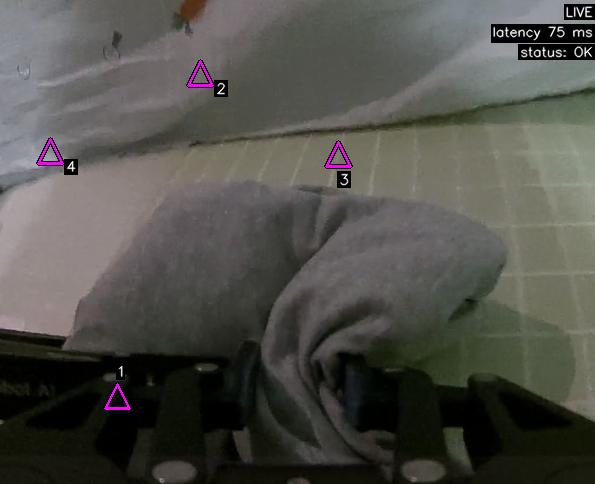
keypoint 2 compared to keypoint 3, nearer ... keypoint 3
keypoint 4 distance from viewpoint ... 54.7 cm
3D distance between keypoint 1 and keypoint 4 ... 60.1 cm
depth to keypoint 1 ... 7.7 cm
